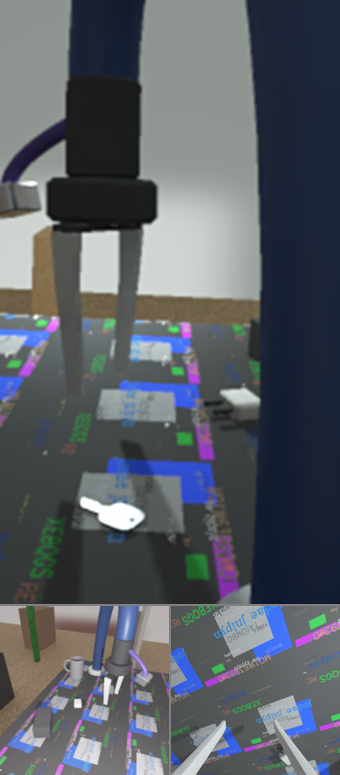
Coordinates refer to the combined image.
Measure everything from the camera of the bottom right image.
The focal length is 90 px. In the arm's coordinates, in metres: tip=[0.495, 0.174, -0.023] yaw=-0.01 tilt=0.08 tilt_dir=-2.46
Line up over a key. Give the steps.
Key: pixel (198, 739)
Going straight down, the gripper lands at: (251, 711)
Error right in the picture ≈ -0.119 m
Error up in the picture ≈ -0.068 m
Picture right, in the arm's axes = (cos(yaw), sin(yaw)) = (cos(-0.01), sin(-0.01)) = (1.000, -0.010)
Picture up, in the arm's axes = (-sin(yaw), cos(yaw)) = (0.010, 1.000)
Move = error right · picture right + error up · picture up = -0.119 · (1.000, -0.010) + (-0.068) · (0.010, 1.000) = (-0.120, -0.067) m
Goal = tip + move = (0.495, 0.174) + (-0.120, -0.067) = (0.375, 0.107) m
Distance to move = √((-0.120)² + (-0.067)²) = 0.137 m
Lined up already (within 0.02 m)? 0.137 ≥ 0.02, so no
